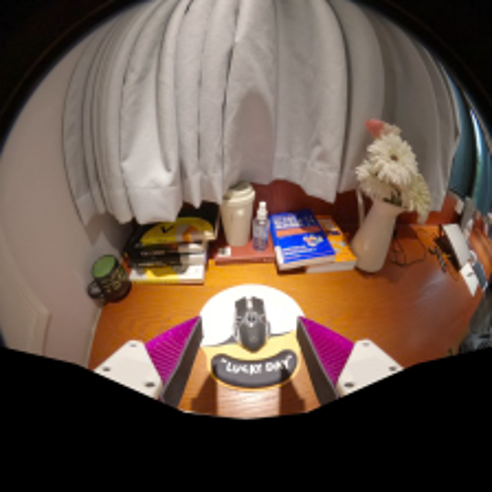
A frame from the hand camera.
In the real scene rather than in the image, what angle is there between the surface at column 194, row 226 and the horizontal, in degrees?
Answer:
About 2 deg
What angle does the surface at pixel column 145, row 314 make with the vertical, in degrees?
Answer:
About 90 deg
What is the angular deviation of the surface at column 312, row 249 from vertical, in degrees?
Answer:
About 84 deg
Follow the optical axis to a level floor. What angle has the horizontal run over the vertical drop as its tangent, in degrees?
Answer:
About 48 deg
